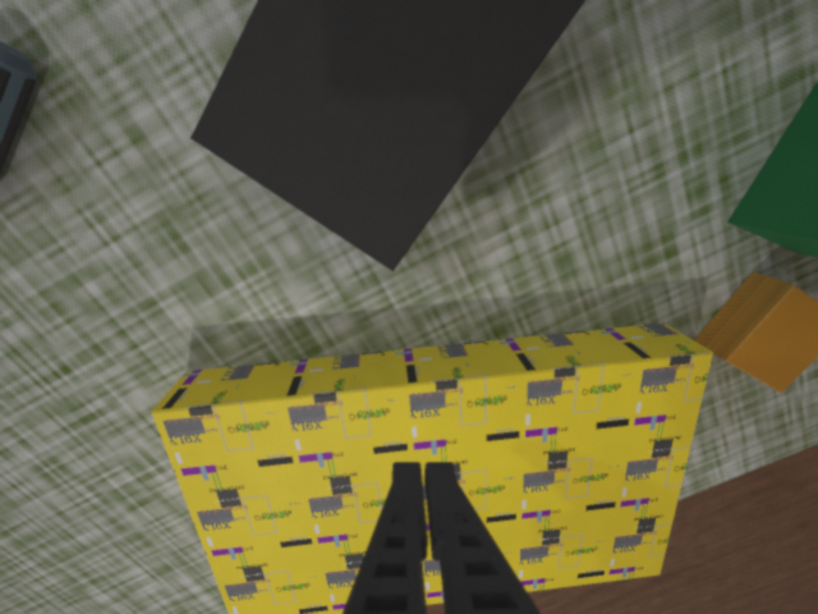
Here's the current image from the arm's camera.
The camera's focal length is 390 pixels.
> How much reach is still needed along the approach axis to get level with the box at (373, 104)?
A: 11 centimetres B: 5 centimetres
B: 5 centimetres
> From fingertips to the block at (766, 330), what's the distance?
A: 18 centimetres B: 8 centimetres
A: 18 centimetres
> Forward gap along the approach axis between gripper tips and the box at (497, 409)?
A: 6 centimetres B: 4 centimetres
A: 6 centimetres
> The box at (497, 409), relative to the gripper: left side or right side?
A: right B: left
A: right
> How far must the arm move sideways so the gripper is aligned with the point at (13, 178)?
A: 16 centimetres to the left B: 16 centimetres to the right
A: 16 centimetres to the left
> Is the box at (373, 104) right of the gripper or left of it?
A: left B: right
A: left
> i need the depth for the point at (577, 186)
A: 30 centimetres B: 17 centimetres
B: 17 centimetres
